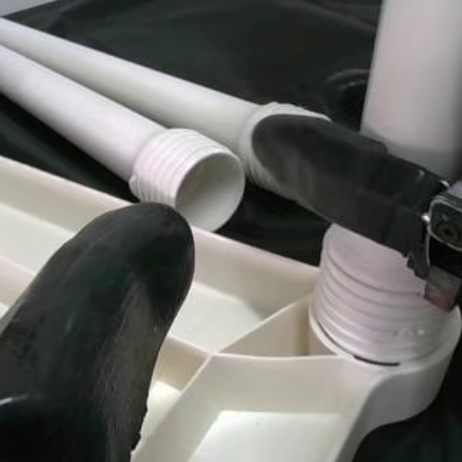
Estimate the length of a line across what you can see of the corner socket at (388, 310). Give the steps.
Physical span ≈ 5.3 cm
Endpoints: (318, 280), (457, 340)
Span in pixels = sqrt((457 - 318)^2 + (340 - 280)^2) = 151 px
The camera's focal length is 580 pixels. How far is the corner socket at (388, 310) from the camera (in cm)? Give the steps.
Distance = focal length * physical span / span in pixels = 580 * 5.3 / 151 = 20.4 cm
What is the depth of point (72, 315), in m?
0.06
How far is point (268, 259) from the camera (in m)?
0.23
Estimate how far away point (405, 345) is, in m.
0.19
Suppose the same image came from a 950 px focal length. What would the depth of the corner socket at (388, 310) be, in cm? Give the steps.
Distance = focal length * physical span / span in pixels = 950 * 5.3 / 151 = 33.3 cm
